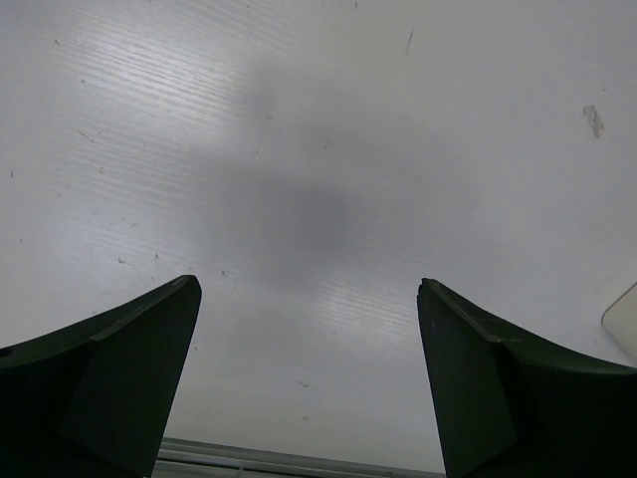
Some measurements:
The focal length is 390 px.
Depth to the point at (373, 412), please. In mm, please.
384 mm.
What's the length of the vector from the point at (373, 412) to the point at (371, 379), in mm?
40 mm.
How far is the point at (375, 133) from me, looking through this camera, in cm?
29.5 cm.
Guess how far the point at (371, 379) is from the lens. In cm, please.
37.0 cm.
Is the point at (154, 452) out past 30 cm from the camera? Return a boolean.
False
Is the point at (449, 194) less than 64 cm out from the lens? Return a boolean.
True
